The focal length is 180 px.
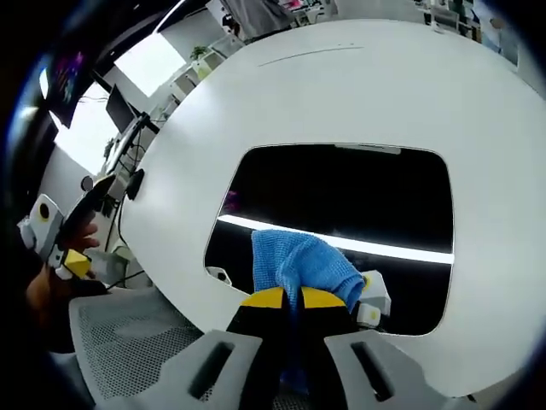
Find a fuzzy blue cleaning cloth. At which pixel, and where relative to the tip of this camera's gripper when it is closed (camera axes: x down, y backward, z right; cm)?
[302,263], offset (-1.9, 1.3, 0.2)

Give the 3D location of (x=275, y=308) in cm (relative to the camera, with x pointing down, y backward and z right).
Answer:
(5.2, -8.3, -0.4)

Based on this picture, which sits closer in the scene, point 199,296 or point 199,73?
point 199,296

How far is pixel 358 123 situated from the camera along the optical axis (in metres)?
0.18

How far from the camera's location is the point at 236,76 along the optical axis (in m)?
0.43

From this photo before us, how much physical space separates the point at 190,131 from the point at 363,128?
384 millimetres

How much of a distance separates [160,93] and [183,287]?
16.294 ft

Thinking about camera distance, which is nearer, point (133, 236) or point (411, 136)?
point (411, 136)

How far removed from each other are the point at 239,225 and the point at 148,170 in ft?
1.51

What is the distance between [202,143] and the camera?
0.30 m

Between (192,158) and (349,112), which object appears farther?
(192,158)

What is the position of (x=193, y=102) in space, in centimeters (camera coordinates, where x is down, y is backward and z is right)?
(-37.6, -50.6, -31.9)

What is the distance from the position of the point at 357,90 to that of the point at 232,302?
12.00 inches

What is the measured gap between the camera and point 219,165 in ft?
0.80

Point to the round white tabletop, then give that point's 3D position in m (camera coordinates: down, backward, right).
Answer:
[341, 94], at (-0.161, -0.208, 0.084)

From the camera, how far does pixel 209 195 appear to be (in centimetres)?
22.7

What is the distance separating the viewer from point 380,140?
6.14 inches

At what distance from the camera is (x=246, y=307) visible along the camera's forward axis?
8.5cm

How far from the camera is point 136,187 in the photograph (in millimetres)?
403
